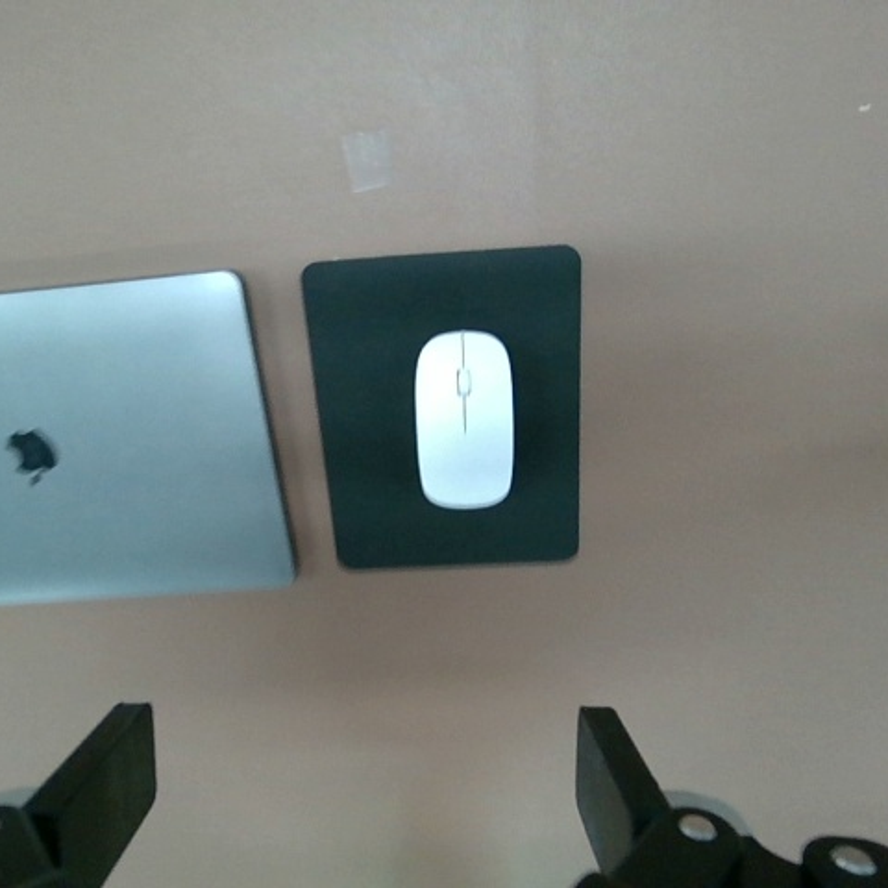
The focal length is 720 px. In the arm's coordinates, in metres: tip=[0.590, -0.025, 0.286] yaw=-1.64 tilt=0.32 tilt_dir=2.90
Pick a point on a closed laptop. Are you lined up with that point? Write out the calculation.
Closed laptop: at (56, 444)
Where the gripper would land: (421, 367)
Gap right in the image ≈ -0.235 m
Gap up in the image ≈ -0.048 m
Image right, in the arm's axes = (cos(yaw), sin(yaw)) = (cos(-1.64), sin(-1.64)) = (-0.069, -0.998)
Image up, in the arm's axes = (-sin(yaw), cos(yaw)) = (0.998, -0.069)
Move = gap right × image right + gap up × image up = -0.235 × (-0.069, -0.998) + (-0.048) × (0.998, -0.069) = (-0.032, 0.238) m
Goal = tip + move = (0.590, -0.025) + (-0.032, 0.238) = (0.558, 0.213) m
Distance to move = √((-0.032)² + 0.238²) = 0.240 m
Lined up (within 0.02 m)? 0.240 ≥ 0.02, so no
